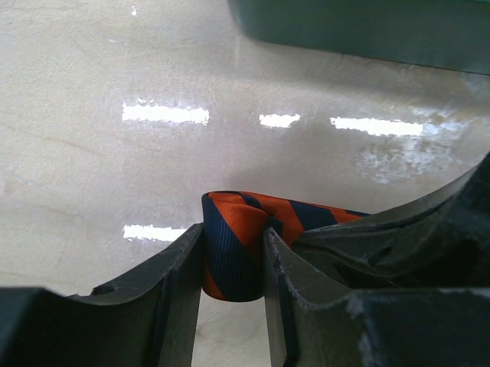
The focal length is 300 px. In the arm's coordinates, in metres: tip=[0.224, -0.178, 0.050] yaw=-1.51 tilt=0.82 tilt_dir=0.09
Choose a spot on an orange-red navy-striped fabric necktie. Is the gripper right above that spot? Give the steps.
Orange-red navy-striped fabric necktie: at (237, 215)
Spot straight below the gripper: (233, 235)
Gap right in the picture: about 0.003 m
Gap up in the picture: about 0.012 m
Picture right, in the arm's axes = (cos(yaw), sin(yaw)) = (cos(-1.51), sin(-1.51)) = (0.061, -0.998)
Picture up, in the arm's axes = (-sin(yaw), cos(yaw)) = (0.998, 0.061)
Move = gap right * picture right + gap up * picture up = 0.003 * (0.061, -0.998) + 0.012 * (0.998, 0.061) = (0.012, -0.002) m
Goal = tip + move = (0.224, -0.178) + (0.012, -0.002) = (0.236, -0.180) m
Distance to move = sqrt(0.012^2 + (-0.002)^2) = 0.012 m
Lined up (within 0.02 m)? 0.012 < 0.02, so yes
